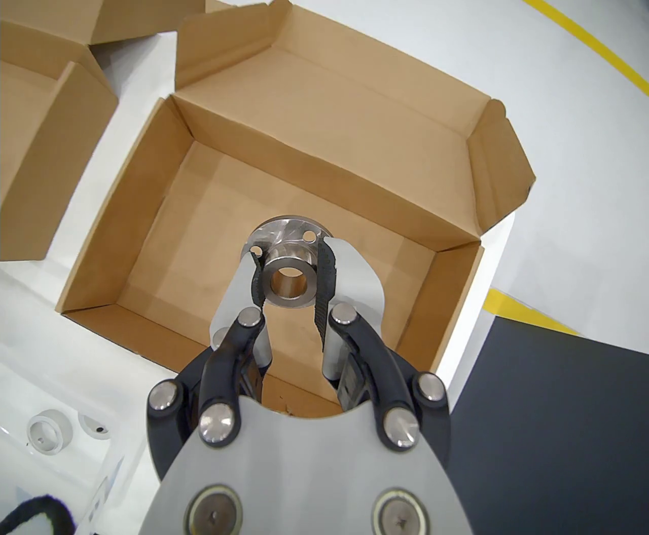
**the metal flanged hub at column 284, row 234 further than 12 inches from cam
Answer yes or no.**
No.

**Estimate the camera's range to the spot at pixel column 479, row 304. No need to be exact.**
It's 11 inches away.

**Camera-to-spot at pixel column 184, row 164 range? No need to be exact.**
Depth: 11 inches.

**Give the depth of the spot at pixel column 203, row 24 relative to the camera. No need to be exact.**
Roughly 8 inches from the viewpoint.

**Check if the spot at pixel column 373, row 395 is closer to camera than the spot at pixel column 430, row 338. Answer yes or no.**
Yes.

